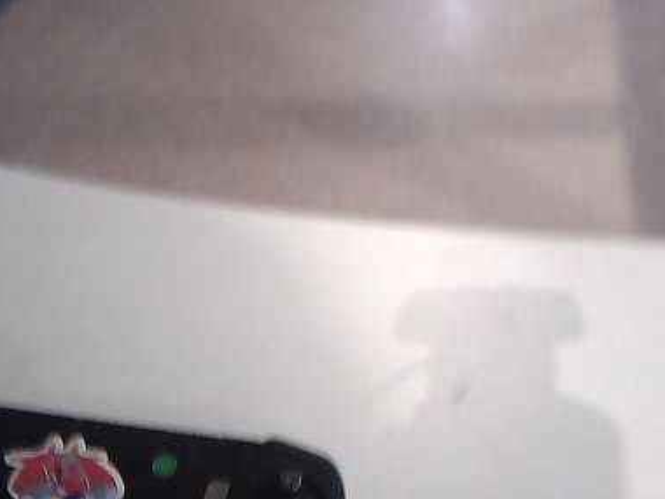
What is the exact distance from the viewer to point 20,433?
320mm

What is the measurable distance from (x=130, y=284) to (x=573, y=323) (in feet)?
0.757

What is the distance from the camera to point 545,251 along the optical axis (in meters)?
0.443

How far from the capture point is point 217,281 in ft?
1.388

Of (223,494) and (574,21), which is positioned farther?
(574,21)

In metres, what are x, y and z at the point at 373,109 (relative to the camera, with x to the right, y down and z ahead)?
(0.091, -0.309, 1.793)

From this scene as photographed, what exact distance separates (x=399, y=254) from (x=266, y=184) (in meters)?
1.176

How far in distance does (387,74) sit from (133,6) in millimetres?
723

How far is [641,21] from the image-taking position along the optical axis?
2.092 m

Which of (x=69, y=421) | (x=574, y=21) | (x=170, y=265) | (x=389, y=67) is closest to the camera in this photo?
(x=69, y=421)

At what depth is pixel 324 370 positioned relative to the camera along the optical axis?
1.255ft

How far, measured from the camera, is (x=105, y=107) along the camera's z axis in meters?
1.788

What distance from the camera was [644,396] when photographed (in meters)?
0.375

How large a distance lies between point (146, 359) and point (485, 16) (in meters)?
1.903

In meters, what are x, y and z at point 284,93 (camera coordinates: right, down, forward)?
(-0.110, -0.353, 1.836)

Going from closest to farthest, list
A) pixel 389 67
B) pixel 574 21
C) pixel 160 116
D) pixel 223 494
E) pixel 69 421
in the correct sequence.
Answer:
1. pixel 223 494
2. pixel 69 421
3. pixel 160 116
4. pixel 389 67
5. pixel 574 21

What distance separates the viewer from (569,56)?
196.5 cm

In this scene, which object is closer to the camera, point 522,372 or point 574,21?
point 522,372

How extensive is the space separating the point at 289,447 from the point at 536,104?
5.344ft

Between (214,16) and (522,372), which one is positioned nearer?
(522,372)

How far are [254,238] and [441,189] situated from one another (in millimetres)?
1181

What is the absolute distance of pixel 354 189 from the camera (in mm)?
1591

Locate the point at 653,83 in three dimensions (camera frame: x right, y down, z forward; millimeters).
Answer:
(736, -379, 1884)
